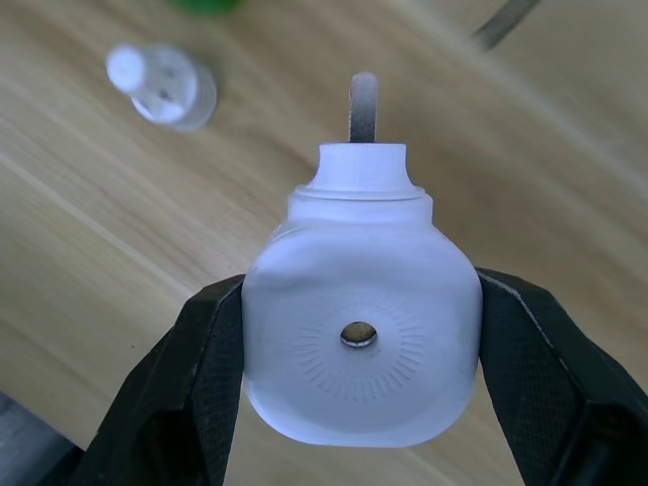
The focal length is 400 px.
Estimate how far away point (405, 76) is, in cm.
14.3
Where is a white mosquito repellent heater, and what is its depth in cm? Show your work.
Pixel: (359, 335)
Edges: (361, 74), (361, 444)
Span in the image = 444 − 74 = 370 px
Actual span ≈ 8.7 cm
Distance from the camera = focal length × actual span ÷ span in the image = 400 × 8.7 ÷ 370 = 9.4 cm
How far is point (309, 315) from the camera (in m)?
0.09
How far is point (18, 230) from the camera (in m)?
0.16
